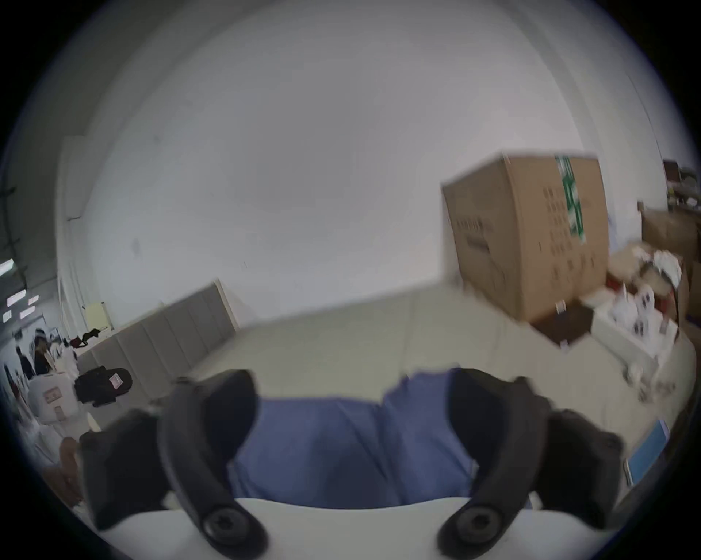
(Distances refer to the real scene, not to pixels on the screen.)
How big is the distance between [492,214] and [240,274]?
140.3cm

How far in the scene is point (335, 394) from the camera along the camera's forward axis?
51.9cm

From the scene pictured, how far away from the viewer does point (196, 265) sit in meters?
1.284

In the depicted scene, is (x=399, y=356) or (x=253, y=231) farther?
(x=253, y=231)

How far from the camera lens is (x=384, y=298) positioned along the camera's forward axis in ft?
3.731

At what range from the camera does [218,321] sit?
1164mm

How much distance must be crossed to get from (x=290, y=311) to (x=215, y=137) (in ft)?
4.486

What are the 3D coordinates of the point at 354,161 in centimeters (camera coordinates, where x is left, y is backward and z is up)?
(-2.3, -99.6, 63.7)

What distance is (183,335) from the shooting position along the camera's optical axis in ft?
2.824

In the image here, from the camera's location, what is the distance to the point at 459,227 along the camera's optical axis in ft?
3.010

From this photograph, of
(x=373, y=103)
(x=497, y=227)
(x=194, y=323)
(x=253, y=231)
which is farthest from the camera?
(x=253, y=231)

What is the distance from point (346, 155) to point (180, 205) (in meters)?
1.306

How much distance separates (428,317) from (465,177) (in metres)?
0.578

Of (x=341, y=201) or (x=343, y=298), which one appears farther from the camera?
(x=343, y=298)

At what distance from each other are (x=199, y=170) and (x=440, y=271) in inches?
69.30

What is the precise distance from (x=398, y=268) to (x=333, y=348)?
1.888ft

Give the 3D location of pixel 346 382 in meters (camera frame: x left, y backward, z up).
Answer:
(0.011, -0.560, -0.299)

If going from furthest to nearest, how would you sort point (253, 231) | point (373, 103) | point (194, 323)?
point (253, 231) > point (194, 323) > point (373, 103)

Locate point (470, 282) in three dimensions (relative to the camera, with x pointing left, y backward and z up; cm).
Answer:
(-61.2, -94.5, -1.0)

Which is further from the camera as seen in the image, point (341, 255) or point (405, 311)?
point (341, 255)

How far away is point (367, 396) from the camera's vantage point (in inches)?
18.79

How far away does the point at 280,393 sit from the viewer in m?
0.577

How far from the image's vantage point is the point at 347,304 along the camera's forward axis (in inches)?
47.55
